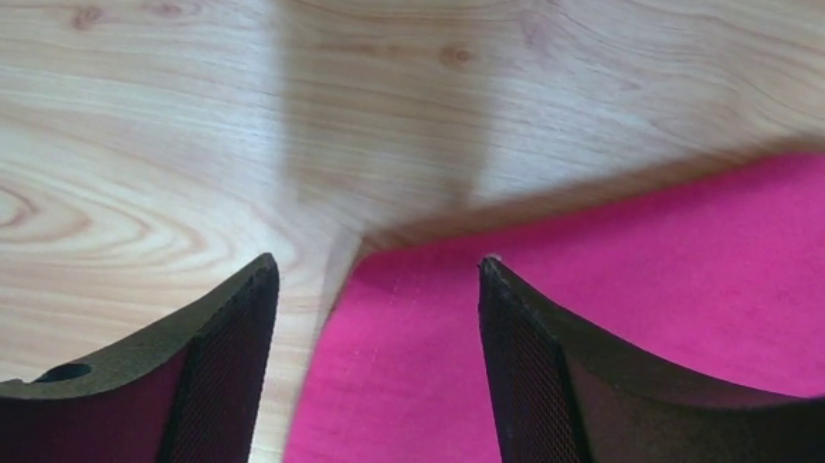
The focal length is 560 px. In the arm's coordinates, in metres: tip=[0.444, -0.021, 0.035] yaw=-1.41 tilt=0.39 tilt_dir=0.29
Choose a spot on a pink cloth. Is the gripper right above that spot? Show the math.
Pink cloth: at (703, 271)
Going straight down, the gripper lands at: (381, 228)
Gap right in the picture ≈ 0.100 m
Gap up in the picture ≈ -0.011 m
Picture right, in the arm's axes = (cos(yaw), sin(yaw)) = (cos(-1.41), sin(-1.41)) = (0.160, -0.987)
Picture up, in the arm's axes = (-sin(yaw), cos(yaw)) = (0.987, 0.160)
Move = gap right × picture right + gap up × picture up = 0.100 × (0.160, -0.987) + (-0.011) × (0.987, 0.160) = (0.005, -0.100) m
Goal = tip + move = (0.444, -0.021) + (0.005, -0.100) = (0.449, -0.121) m
Length of the move = √(0.005² + (-0.100)²) = 0.100 m
Lined up (within 0.02 m)? 0.100 ≥ 0.02, so no
